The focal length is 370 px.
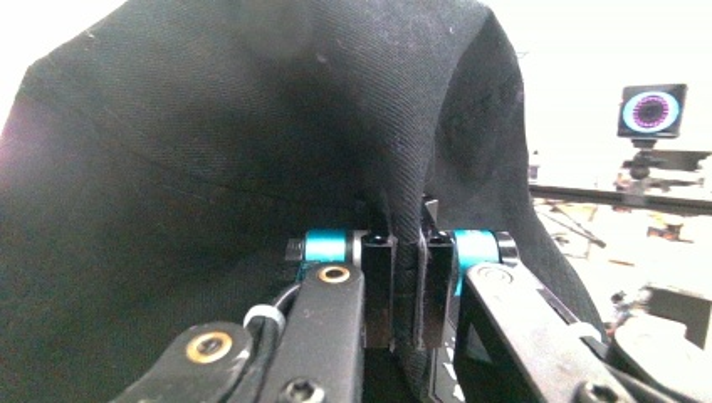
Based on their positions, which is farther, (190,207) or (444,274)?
(190,207)

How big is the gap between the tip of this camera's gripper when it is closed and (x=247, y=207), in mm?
56

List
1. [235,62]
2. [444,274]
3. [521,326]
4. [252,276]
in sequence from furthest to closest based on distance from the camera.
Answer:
[252,276] → [235,62] → [444,274] → [521,326]

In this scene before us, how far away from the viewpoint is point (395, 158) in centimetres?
9.3

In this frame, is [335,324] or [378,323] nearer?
[335,324]

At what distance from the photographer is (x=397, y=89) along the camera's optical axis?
92mm

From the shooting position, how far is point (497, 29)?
13.5 cm

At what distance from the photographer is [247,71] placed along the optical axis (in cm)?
11.4

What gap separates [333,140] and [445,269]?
2.03 inches

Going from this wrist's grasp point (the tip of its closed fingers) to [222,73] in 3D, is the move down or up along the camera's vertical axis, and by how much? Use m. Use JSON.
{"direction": "up", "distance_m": 0.048}

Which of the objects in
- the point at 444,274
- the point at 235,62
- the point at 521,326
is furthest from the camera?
the point at 235,62

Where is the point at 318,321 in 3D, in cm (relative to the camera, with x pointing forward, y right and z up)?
(6.3, -0.7, -2.1)

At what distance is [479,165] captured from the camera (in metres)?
0.165

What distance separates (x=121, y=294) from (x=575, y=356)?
0.154 metres

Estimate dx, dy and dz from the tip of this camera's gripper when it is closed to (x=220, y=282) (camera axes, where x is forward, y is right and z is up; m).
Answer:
(0.029, -0.063, -0.024)

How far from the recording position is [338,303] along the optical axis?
6.8cm

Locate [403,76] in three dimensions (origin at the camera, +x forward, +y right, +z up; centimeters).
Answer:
(9.3, 1.2, 3.2)

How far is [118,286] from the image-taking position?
141mm

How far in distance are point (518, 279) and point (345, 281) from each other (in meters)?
0.035

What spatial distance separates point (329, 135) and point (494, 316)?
71 millimetres

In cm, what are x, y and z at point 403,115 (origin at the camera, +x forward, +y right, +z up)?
(9.2, 1.2, 2.2)

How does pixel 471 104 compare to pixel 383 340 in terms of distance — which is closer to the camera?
pixel 383 340

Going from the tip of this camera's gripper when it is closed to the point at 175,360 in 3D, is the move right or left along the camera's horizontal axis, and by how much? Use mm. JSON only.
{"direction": "left", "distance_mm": 37}

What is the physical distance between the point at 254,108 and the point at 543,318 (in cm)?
9.8

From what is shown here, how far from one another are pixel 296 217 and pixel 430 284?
0.219 ft

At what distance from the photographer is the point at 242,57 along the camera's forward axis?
11.4 centimetres

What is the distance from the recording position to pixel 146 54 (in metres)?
0.118
